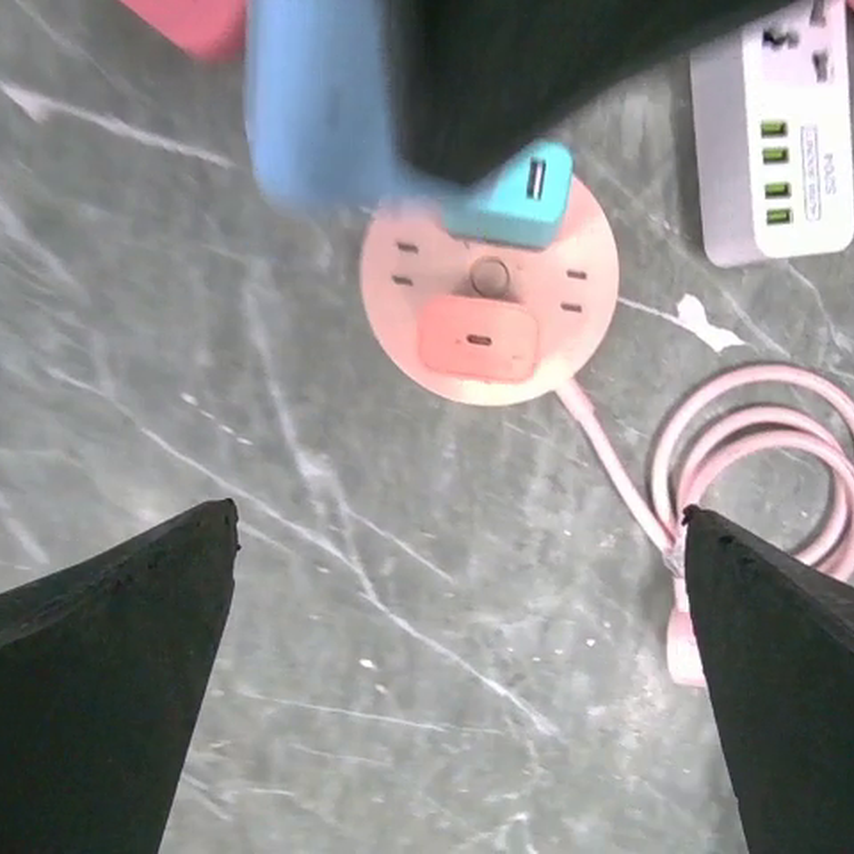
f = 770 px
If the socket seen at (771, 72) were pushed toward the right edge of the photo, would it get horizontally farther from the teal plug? Yes
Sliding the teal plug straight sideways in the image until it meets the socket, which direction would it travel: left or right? Right
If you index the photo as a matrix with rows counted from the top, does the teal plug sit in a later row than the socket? Yes
